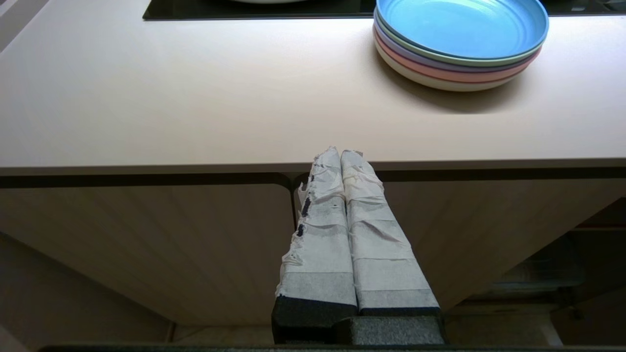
<question>Does the counter at (196, 98) appear closer to the camera than the closed beige cabinet at (146, 244) in this picture?</question>
<answer>Yes.</answer>
<question>In this picture, how far from the camera is pixel (584, 169)?</question>
<answer>35.0 cm.</answer>
<question>the depth at pixel (108, 62)?</question>
<answer>41.7 cm.</answer>
<question>Quick sanity check: pixel (230, 253) more than 37 cm out from the camera?</question>
<answer>Yes.</answer>
<question>Could you estimate how far pixel (461, 34) is from the camera?</question>
<answer>39.5 cm.</answer>
